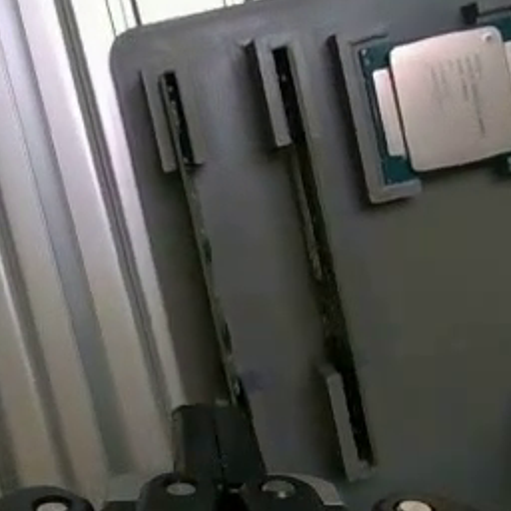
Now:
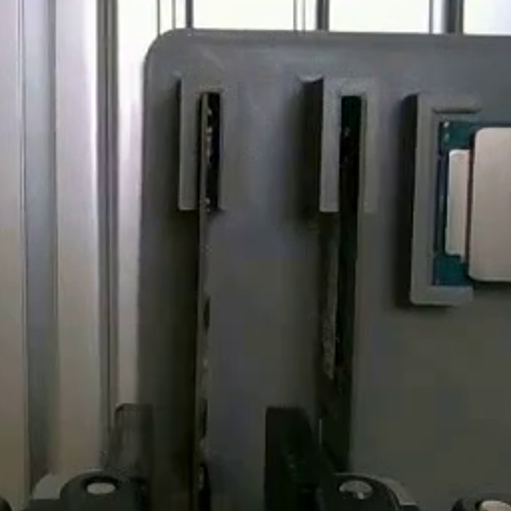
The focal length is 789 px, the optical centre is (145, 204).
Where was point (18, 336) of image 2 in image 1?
[61, 310]
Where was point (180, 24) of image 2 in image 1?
[131, 24]
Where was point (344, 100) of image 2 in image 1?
[275, 53]
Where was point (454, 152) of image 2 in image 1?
[376, 73]
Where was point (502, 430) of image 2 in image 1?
[475, 290]
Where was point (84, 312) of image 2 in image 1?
[110, 277]
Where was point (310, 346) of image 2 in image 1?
[300, 259]
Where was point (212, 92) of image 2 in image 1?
[168, 72]
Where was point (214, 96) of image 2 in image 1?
[170, 75]
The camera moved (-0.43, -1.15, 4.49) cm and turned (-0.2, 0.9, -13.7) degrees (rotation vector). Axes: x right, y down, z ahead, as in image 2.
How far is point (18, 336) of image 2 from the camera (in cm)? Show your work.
In image 1: (61, 310)
Lens distortion: small
Corrected for the turn = (61, 310) rotated by (0.2, -0.9, 13.7) degrees = (26, 283)
Shift in y = 283 − 336 = -53 px
Pixels from centre = 283 − 204 = 79 px
Depth = (focal length × move down − pixels from centre × move ahead) / shift = (789 × (-1.15) − 79 × 4.49) / (-53) = (-907.35 − 354.71) / (-53) = -1262.06 / (-53) = 23.8 cm
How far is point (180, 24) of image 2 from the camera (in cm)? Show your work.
In image 1: (131, 24)
Lens distortion: small
Corrected for the turn = (131, 24) rotated by (0.2, -0.9, 13.7) degrees = (162, 21)
Shift in x = 162 − 180 = -18 px
Pixels from centre = 162 − 145 = 17 px
Depth = (focal length × move right − pixels from centre × move ahead) / shift = (789 × (-0.43) − 17 × 4.49) / (-18) = (-339.27 − 76.33) / (-18) = -415.6 / (-18) = 23.1 cm
